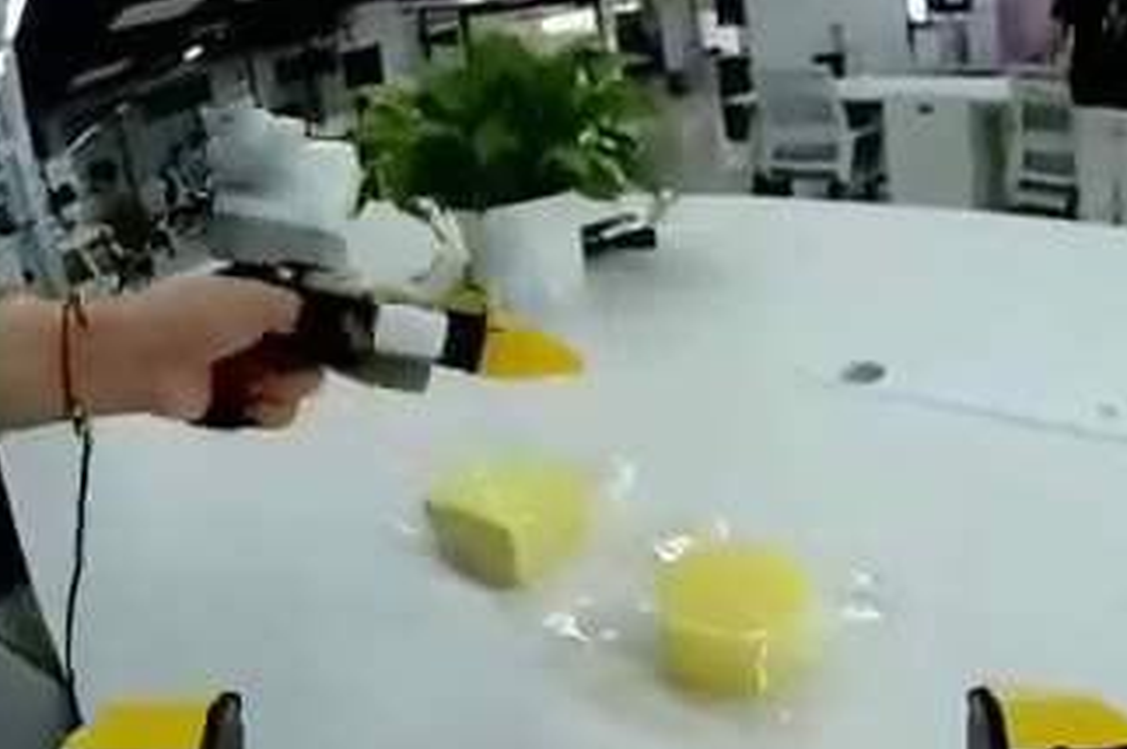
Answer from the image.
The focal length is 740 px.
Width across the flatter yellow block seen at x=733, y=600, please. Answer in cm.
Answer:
7.0cm
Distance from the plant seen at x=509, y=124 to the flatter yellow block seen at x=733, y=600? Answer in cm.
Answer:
61.1cm
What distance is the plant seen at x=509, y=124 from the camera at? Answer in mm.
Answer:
780mm
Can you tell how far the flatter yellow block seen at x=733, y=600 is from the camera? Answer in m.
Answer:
0.334m
